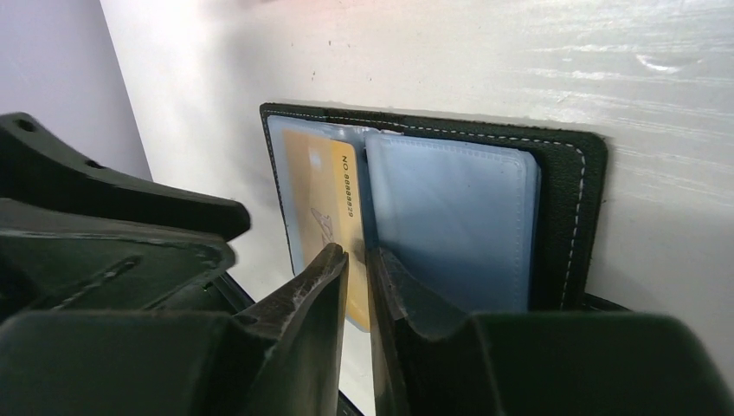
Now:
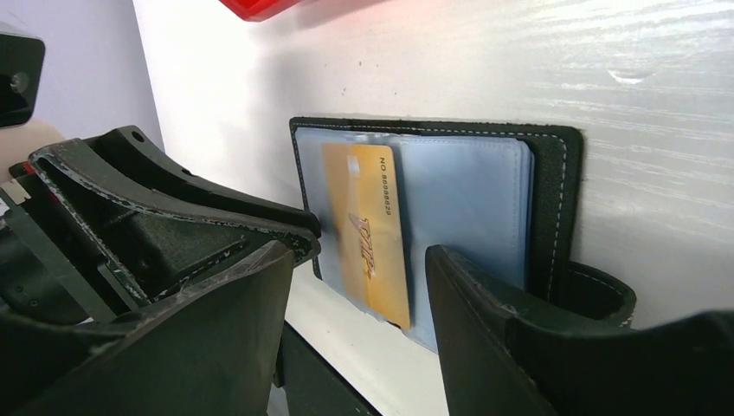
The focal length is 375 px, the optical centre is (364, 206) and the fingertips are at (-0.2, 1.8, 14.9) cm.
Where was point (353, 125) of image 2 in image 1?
[329, 115]
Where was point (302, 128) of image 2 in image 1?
[274, 116]
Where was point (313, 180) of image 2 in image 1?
[282, 171]
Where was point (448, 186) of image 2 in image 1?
[435, 199]
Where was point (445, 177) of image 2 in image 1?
[431, 187]
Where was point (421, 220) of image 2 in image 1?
[398, 230]
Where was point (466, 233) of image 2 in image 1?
[453, 253]
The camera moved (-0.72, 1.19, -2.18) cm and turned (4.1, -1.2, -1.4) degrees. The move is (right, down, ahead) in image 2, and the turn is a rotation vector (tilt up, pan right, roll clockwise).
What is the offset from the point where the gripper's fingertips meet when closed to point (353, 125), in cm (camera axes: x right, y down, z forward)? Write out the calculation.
In image 1: (329, 115)
Lens distortion: small
With the camera's turn undone = (329, 115) rotated by (-4.1, 1.2, 1.4) degrees = (339, 142)
Parallax in y = 142 - 125 = 17 px
Pixels from centre = 142 - 206 = -64 px
Depth = (focal length * move down - pixels from centre * move ahead) / parallax = (375 * 1.19 - (-64) * (-2.18)) / 17 = (446.25 - 139.52) / 17 = 306.73 / 17 = 18.0 cm
Right of the camera = (x - centre x) * depth / focal length = (353 - 364) * 18.0 / 375 = -0.5 cm
Down from the camera = (y - centre y) * depth / focal length = (125 - 206) * 18.0 / 375 = -3.9 cm
Offset = (right, down, depth) - fingertips = (-0.5, -3.9, 18.0) - (-0.2, 1.8, 14.9) = (-0.3, -5.7, 3.1) cm
Would the fingertips close on that exact spot? no
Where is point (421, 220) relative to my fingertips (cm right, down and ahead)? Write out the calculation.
In image 1: (398, 230)
Lens distortion: small
With the camera's turn undone = (398, 230) rotated by (-4.1, 1.2, 1.4) degrees = (405, 258)
Parallax in y = 258 - 220 = 38 px
Pixels from centre = 258 - 206 = 52 px
Depth = (focal length * move down - pixels from centre * move ahead) / parallax = (375 * 1.19 - 52 * (-2.18)) / 38 = (446.25 - (-113.36)) / 38 = 559.61 / 38 = 14.7 cm
Right of the camera = (x - centre x) * depth / focal length = (421 - 364) * 14.7 / 375 = 2.2 cm
Down from the camera = (y - centre y) * depth / focal length = (220 - 206) * 14.7 / 375 = 0.5 cm
Offset = (right, down, depth) - fingertips = (2.2, 0.5, 14.7) - (-0.2, 1.8, 14.9) = (2.4, -1.3, -0.2) cm
Would the fingertips close on that exact spot? maybe
